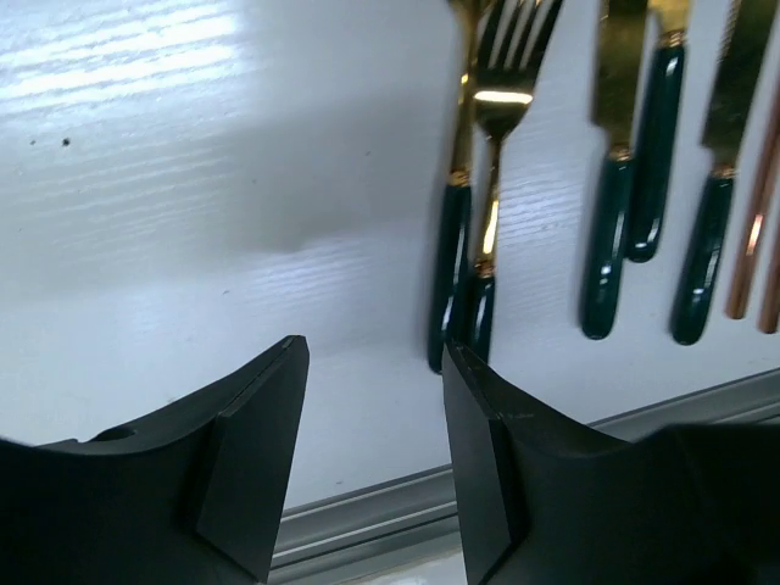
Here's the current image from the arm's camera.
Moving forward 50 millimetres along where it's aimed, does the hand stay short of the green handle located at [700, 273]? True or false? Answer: true
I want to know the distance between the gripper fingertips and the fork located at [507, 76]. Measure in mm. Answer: roughly 101 millimetres
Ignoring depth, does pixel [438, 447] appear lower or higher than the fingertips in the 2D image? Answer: lower
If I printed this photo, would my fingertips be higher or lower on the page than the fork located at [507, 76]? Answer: lower
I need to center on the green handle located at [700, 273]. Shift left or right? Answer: right
